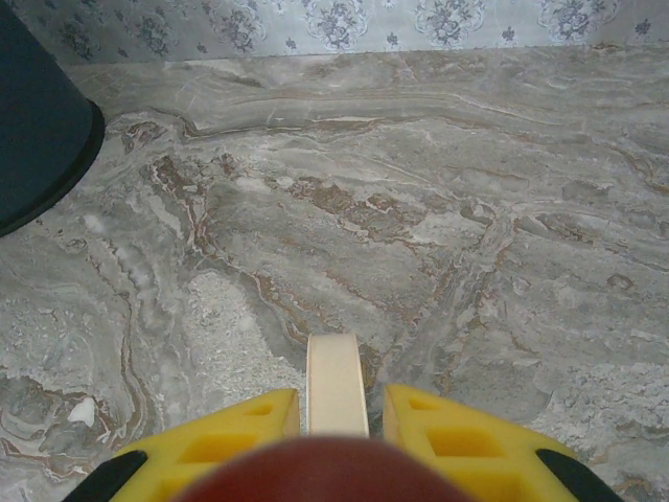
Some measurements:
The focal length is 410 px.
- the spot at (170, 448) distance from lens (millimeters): 66
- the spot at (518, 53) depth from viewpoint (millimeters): 407
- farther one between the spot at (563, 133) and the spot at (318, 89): spot at (318, 89)
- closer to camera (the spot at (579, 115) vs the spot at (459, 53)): spot at (579, 115)
